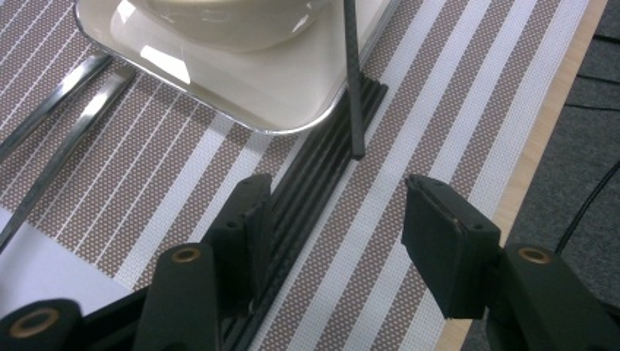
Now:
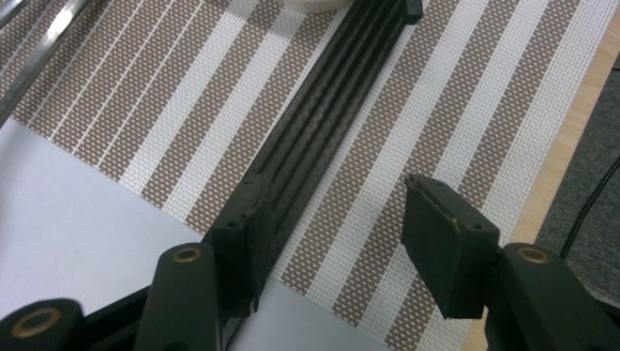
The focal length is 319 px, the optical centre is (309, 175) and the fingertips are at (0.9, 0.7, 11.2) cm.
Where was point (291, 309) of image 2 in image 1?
out of view
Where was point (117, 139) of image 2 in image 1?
[113, 240]
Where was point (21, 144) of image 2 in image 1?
[29, 243]
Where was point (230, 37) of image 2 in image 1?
[211, 151]
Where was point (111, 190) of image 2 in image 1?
[106, 286]
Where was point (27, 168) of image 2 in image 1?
[33, 266]
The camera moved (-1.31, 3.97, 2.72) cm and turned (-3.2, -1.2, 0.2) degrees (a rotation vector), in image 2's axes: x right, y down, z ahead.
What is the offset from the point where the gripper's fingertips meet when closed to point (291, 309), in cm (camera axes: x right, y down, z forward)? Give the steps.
Same point in image 1: out of view, so can't triangulate
Depth ≈ 12.3 cm
Right of the camera = (x - centre x) · depth / focal length = (291 - 309) · 12.3 / 319 = -0.7 cm
Down from the camera = (y - centre y) · depth / focal length = (309 - 175) · 12.3 / 319 = 5.2 cm
Offset = (right, down, depth) - fingertips = (-0.7, 5.2, 12.3) - (0.9, 0.7, 11.2) = (-1.6, 4.5, 1.1) cm
Would the fingertips close on that exact spot? no
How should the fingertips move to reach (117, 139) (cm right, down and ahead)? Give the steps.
Same point in image 1: (113, 240)
Lens distortion: small
Without the rotation = (113, 240) rotated by (3.2, 1.2, -0.2) degrees = (124, 222)
Disparity in y = 222 - 139 = 83 px
Pixels from centre = 222 - 175 = 47 px
Depth = (focal length · move down - pixels from centre · move ahead) / disparity = (319 · 3.97 - 47 · 2.72) / 83 = (1266.43 - 127.84) / 83 = 1138.59 / 83 = 13.7 cm
Right of the camera = (x - centre x) · depth / focal length = (117 - 309) · 13.7 / 319 = -8.2 cm
Down from the camera = (y - centre y) · depth / focal length = (139 - 175) · 13.7 / 319 = -1.5 cm
Offset = (right, down, depth) - fingertips = (-8.2, -1.5, 13.7) - (0.9, 0.7, 11.2) = (-9.1, -2.2, 2.5) cm
Would the fingertips close on that exact spot? no
